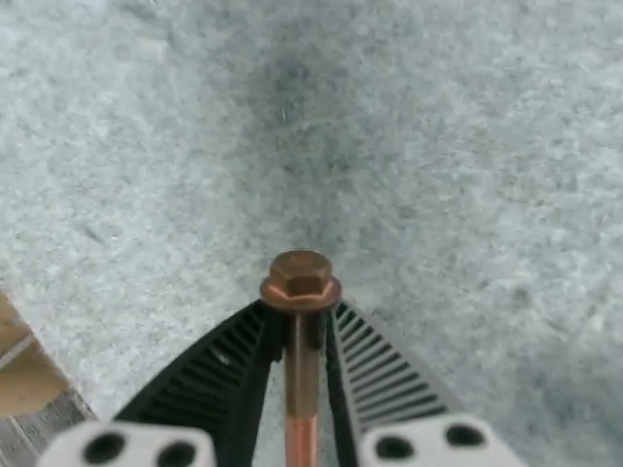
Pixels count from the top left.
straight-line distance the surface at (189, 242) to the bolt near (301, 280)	105 millimeters.
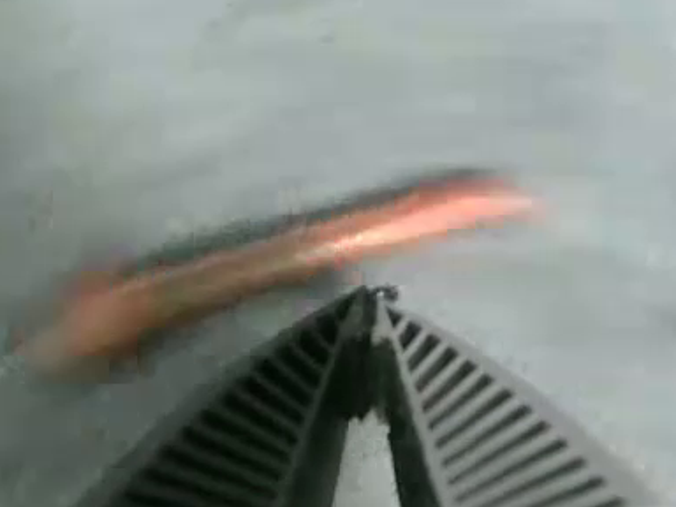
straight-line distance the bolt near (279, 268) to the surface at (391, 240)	20 millimeters.
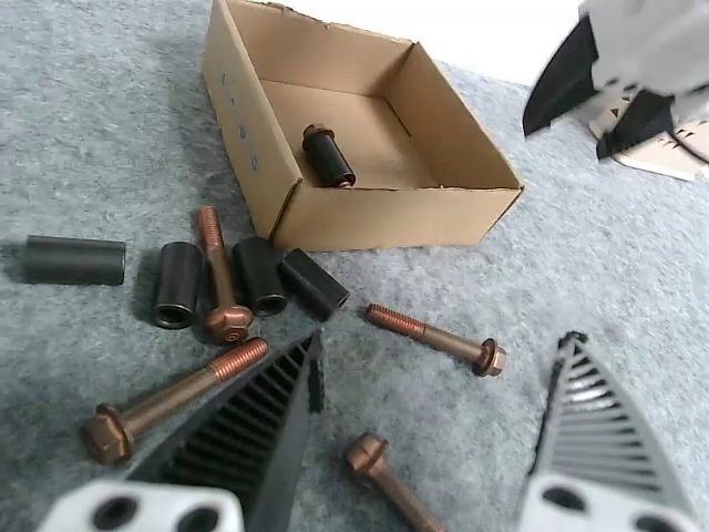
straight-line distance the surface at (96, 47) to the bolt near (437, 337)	258 millimeters.
